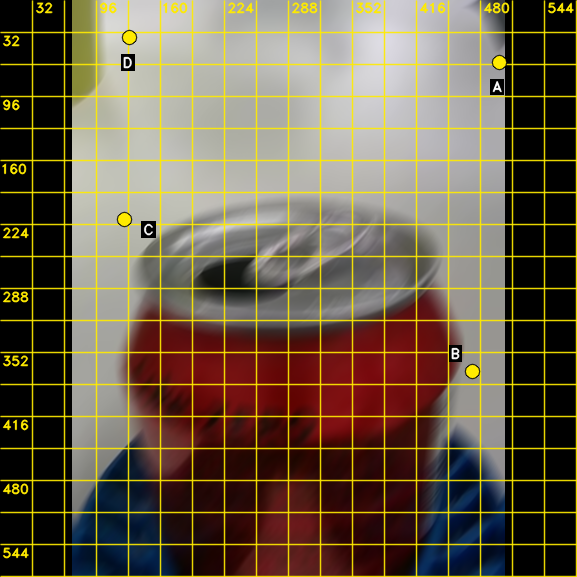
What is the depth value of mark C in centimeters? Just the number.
33.0

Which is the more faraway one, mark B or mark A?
mark A

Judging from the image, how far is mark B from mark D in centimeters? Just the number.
49.0

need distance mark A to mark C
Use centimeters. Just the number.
54.9

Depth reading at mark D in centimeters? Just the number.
52.4

